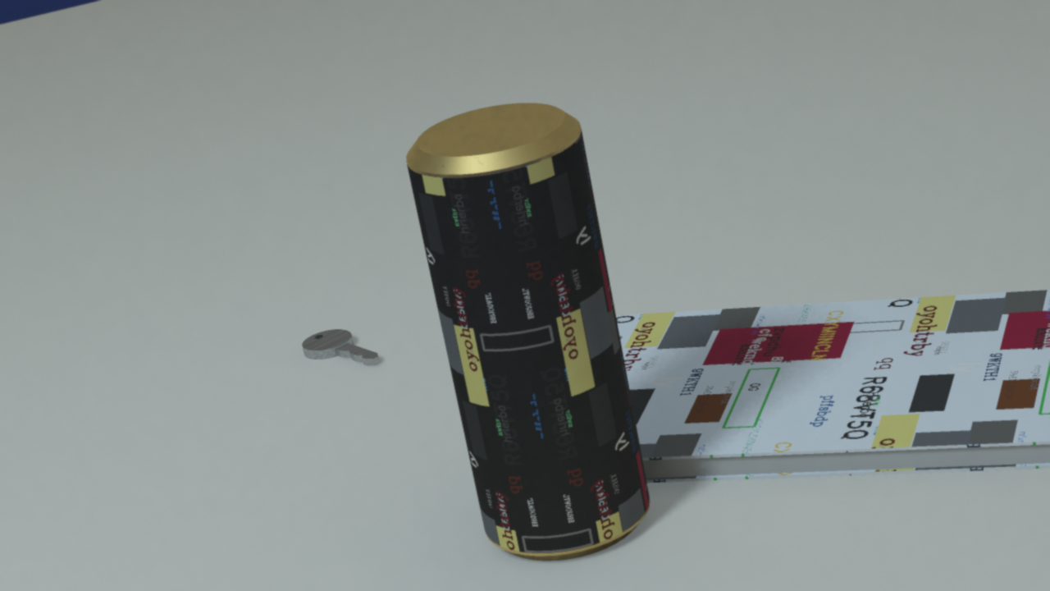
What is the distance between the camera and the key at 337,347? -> Maybe 38.1 inches.
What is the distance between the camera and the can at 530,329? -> Maybe 29.4 inches.
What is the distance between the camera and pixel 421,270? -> Maybe 40.8 inches.
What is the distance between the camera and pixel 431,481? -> Maybe 33.5 inches.
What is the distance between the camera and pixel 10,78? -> Maybe 56.8 inches.
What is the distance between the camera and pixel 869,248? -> Maybe 38.2 inches.
